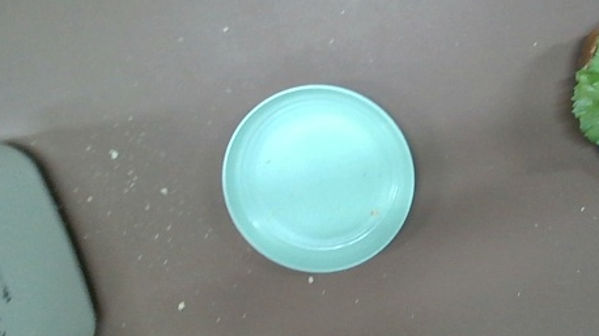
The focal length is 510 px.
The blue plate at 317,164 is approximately 7.8 inches in width.
